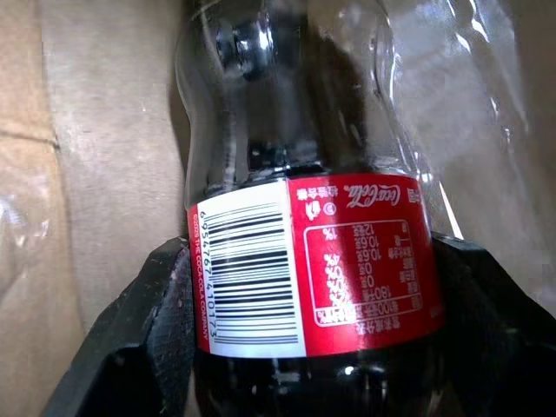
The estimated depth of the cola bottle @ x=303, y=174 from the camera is 7.3cm.
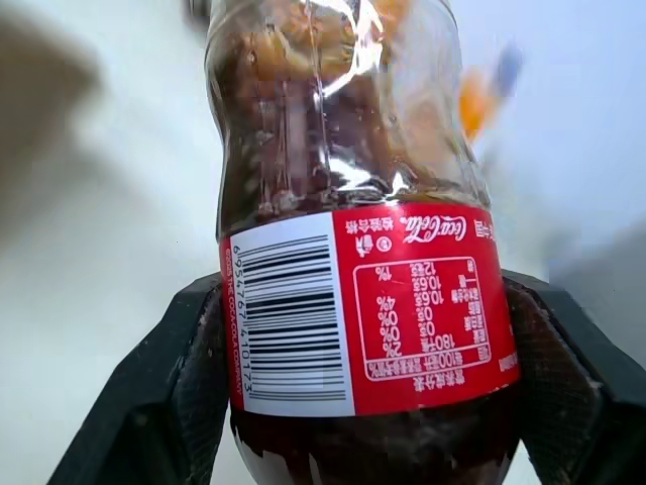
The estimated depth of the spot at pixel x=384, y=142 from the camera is 7.3cm.
